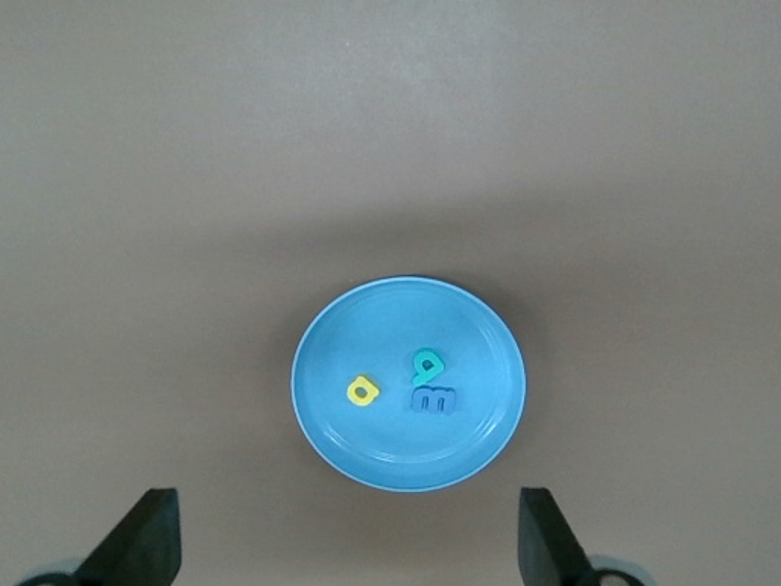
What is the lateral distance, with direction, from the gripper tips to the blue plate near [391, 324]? Estimate: 0.013 metres to the right.
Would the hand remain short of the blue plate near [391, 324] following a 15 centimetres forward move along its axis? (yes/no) yes
